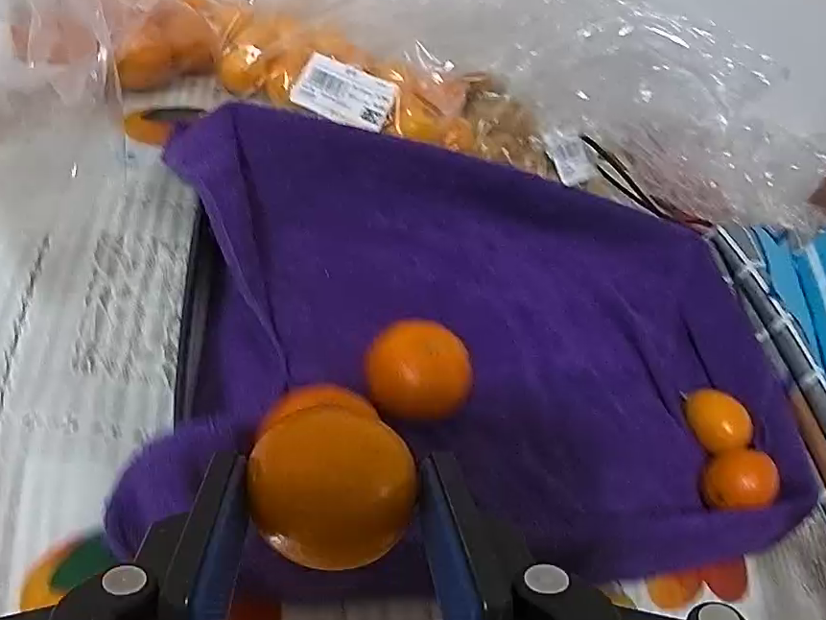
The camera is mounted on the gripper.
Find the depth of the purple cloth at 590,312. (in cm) about 30.7 cm
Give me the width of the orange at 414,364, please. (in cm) about 4.1 cm
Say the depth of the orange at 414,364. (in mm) about 211 mm
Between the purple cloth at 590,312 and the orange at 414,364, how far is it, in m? about 0.151 m
